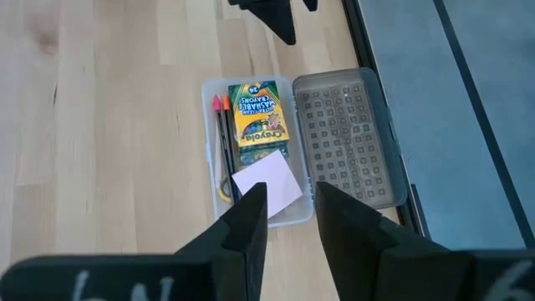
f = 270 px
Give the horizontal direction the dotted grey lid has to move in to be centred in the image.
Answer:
left
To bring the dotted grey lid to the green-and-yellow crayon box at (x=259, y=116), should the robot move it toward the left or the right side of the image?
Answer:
left
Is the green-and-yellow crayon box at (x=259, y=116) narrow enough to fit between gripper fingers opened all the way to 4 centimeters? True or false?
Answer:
false
